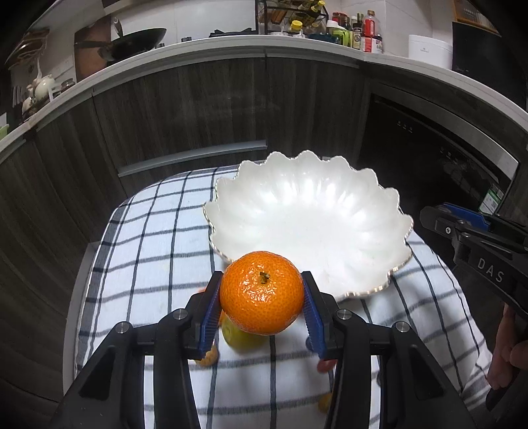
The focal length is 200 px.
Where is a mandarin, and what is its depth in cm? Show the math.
Location: (261, 288)
Opposite edges: (219, 293), (303, 293)
Size in pixels = 303 - 219 = 84 px
Actual size ≈ 4.1 cm
Depth = focal length · actual size / size in pixels = 200 · 4.1 / 84 = 9.8 cm
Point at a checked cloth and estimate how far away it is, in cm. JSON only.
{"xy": [154, 256], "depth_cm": 27.5}
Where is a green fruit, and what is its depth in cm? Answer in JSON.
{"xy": [243, 341], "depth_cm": 16.6}
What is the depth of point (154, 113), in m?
0.525
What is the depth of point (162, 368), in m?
0.044
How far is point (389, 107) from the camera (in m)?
0.506
